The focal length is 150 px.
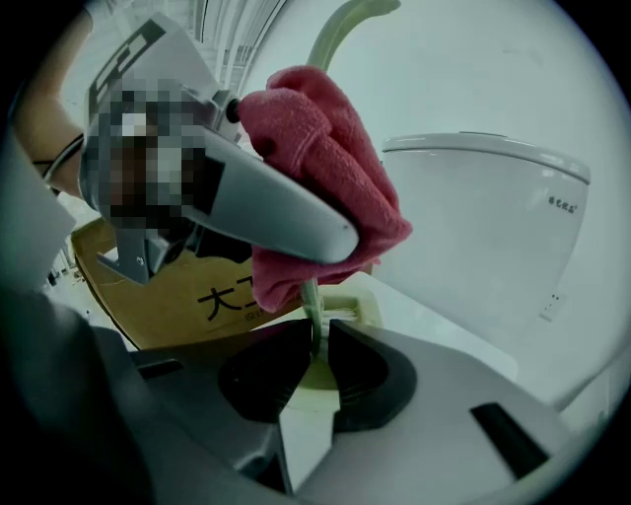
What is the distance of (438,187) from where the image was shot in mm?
191

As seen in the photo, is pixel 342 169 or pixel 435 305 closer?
pixel 342 169

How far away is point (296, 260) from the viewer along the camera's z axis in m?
0.074

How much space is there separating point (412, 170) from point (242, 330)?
520 millimetres

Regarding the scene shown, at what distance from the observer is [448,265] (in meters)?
0.203

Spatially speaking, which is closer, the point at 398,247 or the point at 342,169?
the point at 342,169

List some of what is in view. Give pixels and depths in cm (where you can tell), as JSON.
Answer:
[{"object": "white toilet", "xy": [493, 216]}, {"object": "cloth", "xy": [325, 169], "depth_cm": 6.3}]

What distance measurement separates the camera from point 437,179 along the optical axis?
18.7cm

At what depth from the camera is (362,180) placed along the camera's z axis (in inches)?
2.58

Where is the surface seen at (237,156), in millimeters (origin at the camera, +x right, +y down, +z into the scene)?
(-30, -35, 46)

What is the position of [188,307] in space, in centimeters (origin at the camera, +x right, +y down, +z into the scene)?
(-27.4, 12.4, 24.7)

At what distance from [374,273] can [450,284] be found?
0.181m

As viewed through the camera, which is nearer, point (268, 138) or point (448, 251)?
point (268, 138)

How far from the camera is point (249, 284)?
0.315m

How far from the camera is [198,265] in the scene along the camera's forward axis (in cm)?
23.9

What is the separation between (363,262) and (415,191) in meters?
0.233

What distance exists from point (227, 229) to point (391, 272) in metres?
0.334

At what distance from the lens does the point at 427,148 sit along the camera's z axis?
182mm
